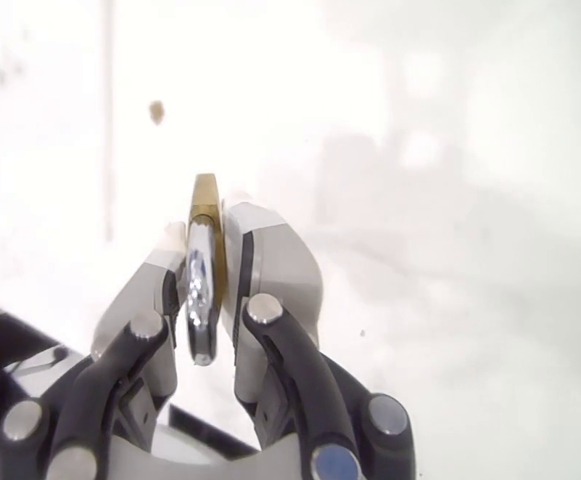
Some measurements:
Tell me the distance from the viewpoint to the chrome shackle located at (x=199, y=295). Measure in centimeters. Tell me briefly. Somewhere near 9.2 centimetres.
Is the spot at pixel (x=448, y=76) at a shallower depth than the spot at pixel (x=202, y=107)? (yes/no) Yes.
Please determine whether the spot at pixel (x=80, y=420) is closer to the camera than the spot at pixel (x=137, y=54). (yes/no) Yes.
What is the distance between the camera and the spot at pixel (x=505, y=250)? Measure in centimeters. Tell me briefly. Around 17.3 centimetres.
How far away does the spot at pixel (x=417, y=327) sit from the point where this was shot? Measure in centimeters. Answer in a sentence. I'd say 19.9 centimetres.
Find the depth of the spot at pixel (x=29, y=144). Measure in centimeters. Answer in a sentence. The depth is 23.7 centimetres.
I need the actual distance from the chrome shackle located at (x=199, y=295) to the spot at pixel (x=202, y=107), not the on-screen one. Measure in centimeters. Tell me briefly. Best guess: 13.4 centimetres.
